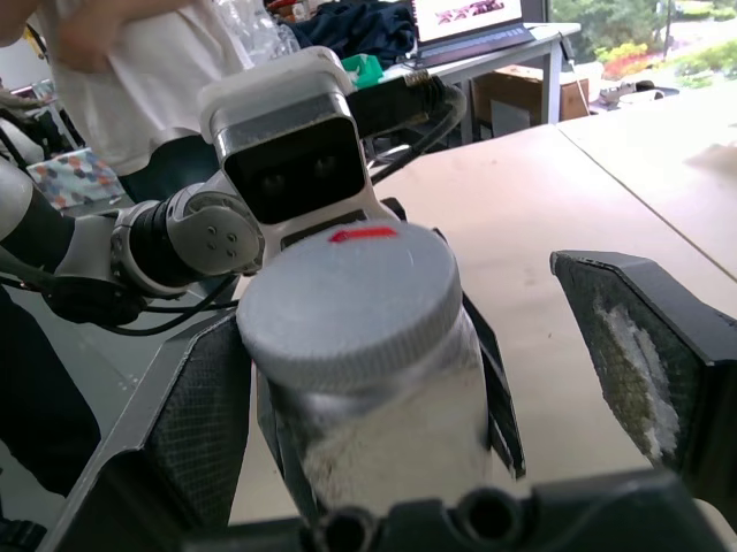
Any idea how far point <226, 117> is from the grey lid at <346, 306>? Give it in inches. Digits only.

2.9

